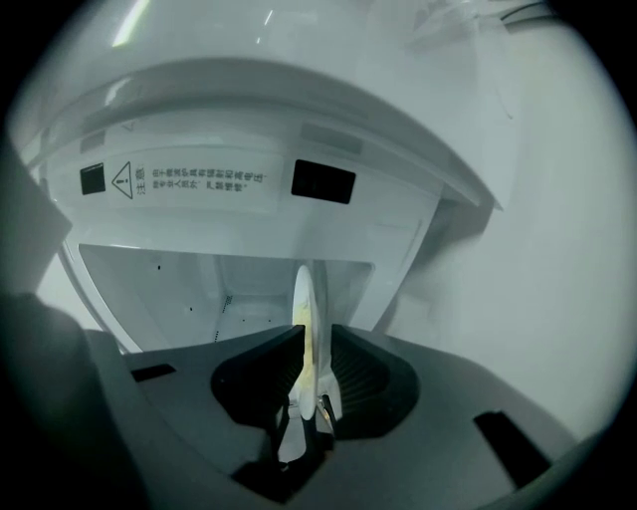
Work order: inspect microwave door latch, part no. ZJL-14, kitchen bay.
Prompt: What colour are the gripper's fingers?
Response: Black

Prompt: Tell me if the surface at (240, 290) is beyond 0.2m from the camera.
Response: Yes

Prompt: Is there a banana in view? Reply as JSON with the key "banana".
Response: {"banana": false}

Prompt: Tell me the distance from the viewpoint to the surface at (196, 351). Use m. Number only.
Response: 0.049

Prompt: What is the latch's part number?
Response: The latch's part number is ZJL-14.

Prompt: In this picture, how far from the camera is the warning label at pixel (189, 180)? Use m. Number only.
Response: 0.038

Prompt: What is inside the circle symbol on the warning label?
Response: The symbol on the label is a triangle, not a circle, and it has an exclamation mark inside.

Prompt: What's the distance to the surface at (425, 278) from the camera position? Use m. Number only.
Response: 0.091

